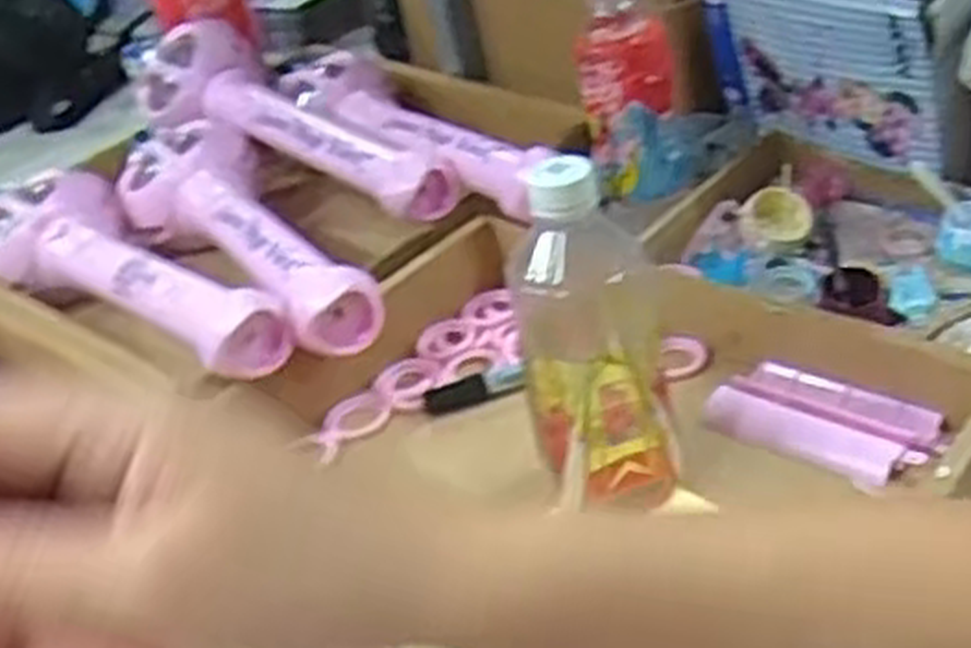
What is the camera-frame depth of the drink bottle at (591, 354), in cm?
57.6
